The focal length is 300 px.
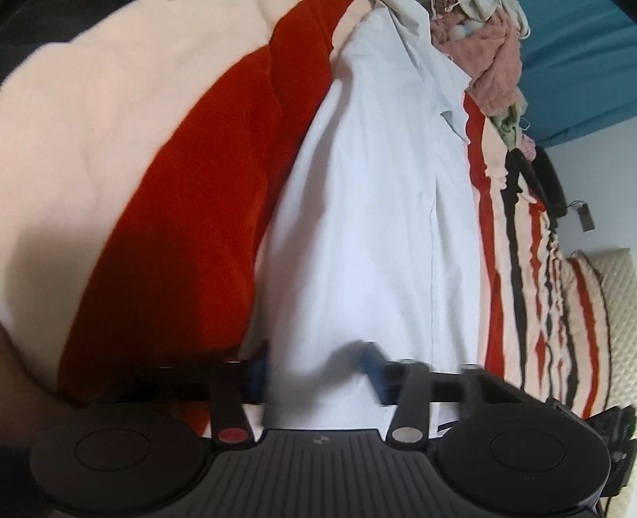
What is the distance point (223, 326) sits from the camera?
0.15m

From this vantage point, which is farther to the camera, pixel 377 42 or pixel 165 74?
pixel 377 42

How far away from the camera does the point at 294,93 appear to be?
20.5cm

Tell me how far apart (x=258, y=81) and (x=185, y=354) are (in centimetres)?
19.1

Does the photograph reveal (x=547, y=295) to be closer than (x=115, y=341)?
No

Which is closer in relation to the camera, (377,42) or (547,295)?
(377,42)

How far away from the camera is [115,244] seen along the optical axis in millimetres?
116

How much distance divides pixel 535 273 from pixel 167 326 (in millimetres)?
832

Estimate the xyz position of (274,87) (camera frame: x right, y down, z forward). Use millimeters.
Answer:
(-36, -149, 195)

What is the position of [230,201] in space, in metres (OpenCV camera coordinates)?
(-0.052, -0.044, 0.161)

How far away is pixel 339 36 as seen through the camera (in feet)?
0.91

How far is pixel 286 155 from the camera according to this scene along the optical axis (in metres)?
0.20

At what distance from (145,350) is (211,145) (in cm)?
12.0

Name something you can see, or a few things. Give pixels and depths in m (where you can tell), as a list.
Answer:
- striped knit throw (538, 287): 0.637 m
- pale blue shirt (370, 223)

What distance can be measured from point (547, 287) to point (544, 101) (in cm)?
149.1

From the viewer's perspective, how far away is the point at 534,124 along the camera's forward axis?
144.9 centimetres

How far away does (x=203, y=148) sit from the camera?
0.15 m

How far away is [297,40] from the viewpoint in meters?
0.21
